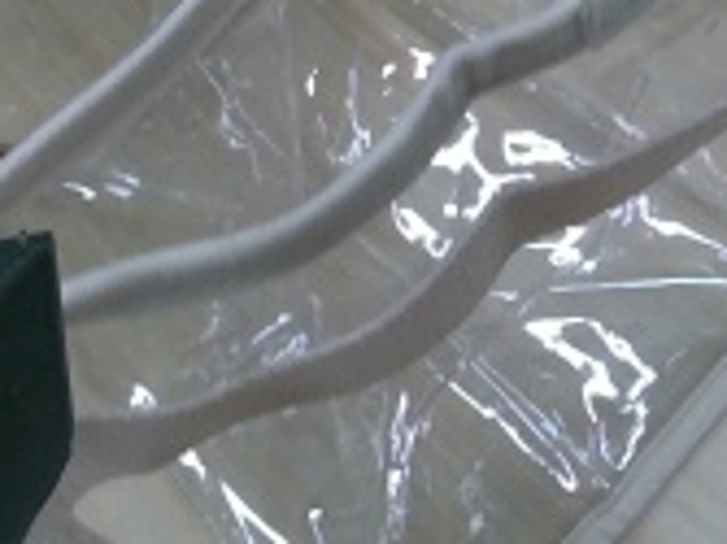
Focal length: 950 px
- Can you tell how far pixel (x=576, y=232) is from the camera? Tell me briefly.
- Pixel (x=576, y=232) sits 32.6 centimeters from the camera.
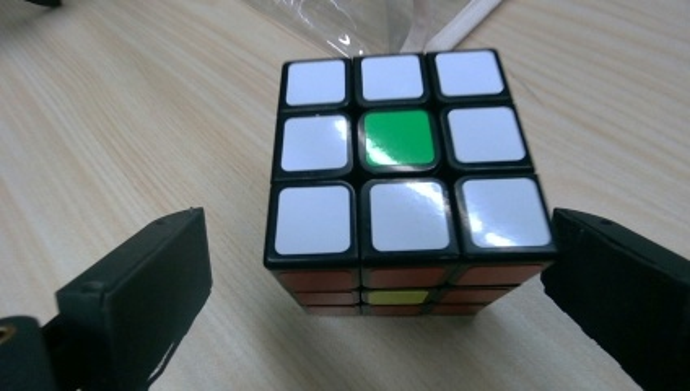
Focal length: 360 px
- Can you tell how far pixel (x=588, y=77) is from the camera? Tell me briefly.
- Pixel (x=588, y=77) sits 15.7 centimeters from the camera.
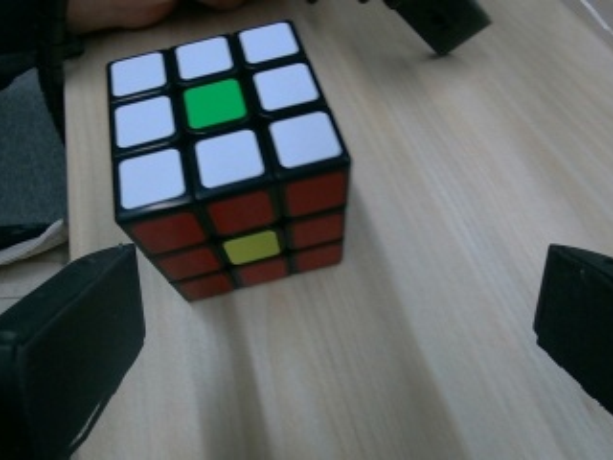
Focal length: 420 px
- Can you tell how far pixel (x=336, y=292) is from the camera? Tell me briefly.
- Pixel (x=336, y=292) sits 14.2 centimeters from the camera.
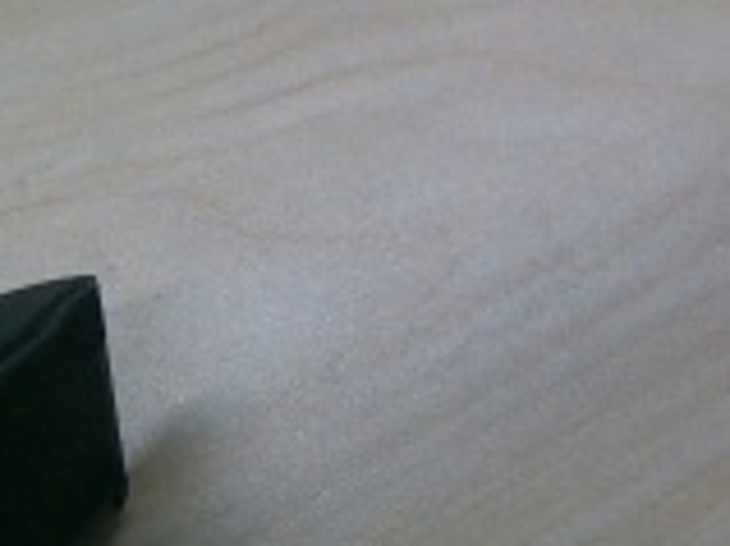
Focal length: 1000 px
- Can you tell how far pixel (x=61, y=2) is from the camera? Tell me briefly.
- Pixel (x=61, y=2) sits 13.4 centimeters from the camera.
